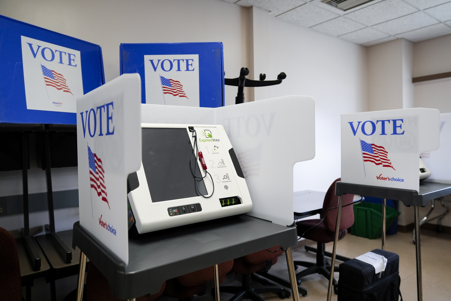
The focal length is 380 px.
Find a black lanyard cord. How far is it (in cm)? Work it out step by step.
Pixel: (195, 169)
Endpoints: (190, 128), (205, 198)
Size in pixels = √((205 - 190)² + (198 - 128)²) = 72 px
Real size ≈ 23.0 cm
Distance = focal length × real size / size in pixels = 380 × 23.0 / 72 = 121.4 cm
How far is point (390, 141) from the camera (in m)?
1.823
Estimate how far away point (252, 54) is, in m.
3.098
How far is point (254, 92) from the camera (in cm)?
307.8
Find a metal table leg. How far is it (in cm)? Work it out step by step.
Pixel: (51, 227)
Endpoints: (43, 135), (66, 263)
Size in pixels = √((66 - 43)² + (263 - 135)²) = 130 px
Real size ≈ 63.8 cm
Distance = focal length × real size / size in pixels = 380 × 63.8 / 130 = 186.5 cm
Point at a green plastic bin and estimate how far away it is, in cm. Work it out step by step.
Pixel: (370, 220)
Endpoints: (351, 226), (395, 211)
Size in pixels = √((395 - 351)² + (226 - 211)²) = 46 px
Real size ≈ 45.7 cm
Distance = focal length × real size / size in pixels = 380 × 45.7 / 46 = 377.5 cm
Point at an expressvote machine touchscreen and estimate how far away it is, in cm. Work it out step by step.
Pixel: (185, 177)
Endpoints: (128, 193), (238, 163)
Size in pixels = √((238 - 128)² + (193 - 163)²) = 114 px
Real size ≈ 36.2 cm
Distance = focal length × real size / size in pixels = 380 × 36.2 / 114 = 120.7 cm
